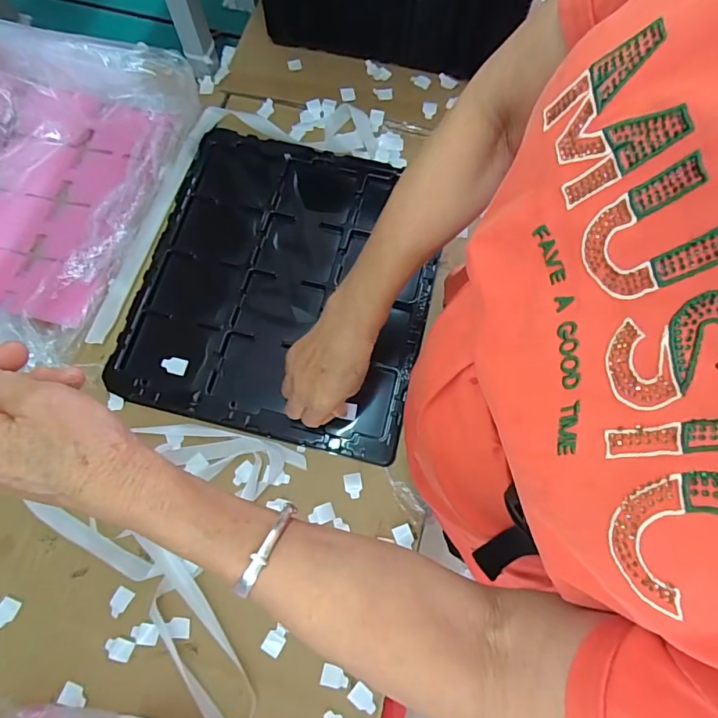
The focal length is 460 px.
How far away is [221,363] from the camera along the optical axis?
0.53 meters

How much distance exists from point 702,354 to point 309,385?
0.33 m

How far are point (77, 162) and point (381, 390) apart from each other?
50.7 centimetres

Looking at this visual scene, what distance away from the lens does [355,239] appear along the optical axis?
579mm

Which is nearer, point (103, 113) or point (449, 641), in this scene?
point (449, 641)

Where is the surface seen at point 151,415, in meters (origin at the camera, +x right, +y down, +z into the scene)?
(-0.231, 0.062, 0.513)

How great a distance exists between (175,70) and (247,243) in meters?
0.26

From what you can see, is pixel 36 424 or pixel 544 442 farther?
pixel 36 424

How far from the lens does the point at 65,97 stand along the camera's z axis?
23.98 inches

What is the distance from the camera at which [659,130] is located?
0.519 feet

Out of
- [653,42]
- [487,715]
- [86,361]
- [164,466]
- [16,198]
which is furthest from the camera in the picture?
[16,198]

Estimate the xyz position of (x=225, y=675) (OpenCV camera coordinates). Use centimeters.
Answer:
(-12.9, 30.7, 44.5)

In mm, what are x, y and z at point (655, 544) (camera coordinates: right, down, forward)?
(90, 56, 142)

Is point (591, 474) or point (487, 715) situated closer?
point (591, 474)

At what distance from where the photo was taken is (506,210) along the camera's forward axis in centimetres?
22.6

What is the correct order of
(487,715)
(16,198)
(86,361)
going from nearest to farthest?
(487,715) < (86,361) < (16,198)

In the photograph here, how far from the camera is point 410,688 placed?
0.727 feet

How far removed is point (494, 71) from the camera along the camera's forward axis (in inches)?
12.58

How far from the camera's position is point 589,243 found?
0.603ft

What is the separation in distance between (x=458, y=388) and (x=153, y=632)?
1.287ft

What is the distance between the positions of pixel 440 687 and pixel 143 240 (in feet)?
1.79

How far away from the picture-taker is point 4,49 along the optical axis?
1.866ft

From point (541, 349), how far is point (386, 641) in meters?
0.16
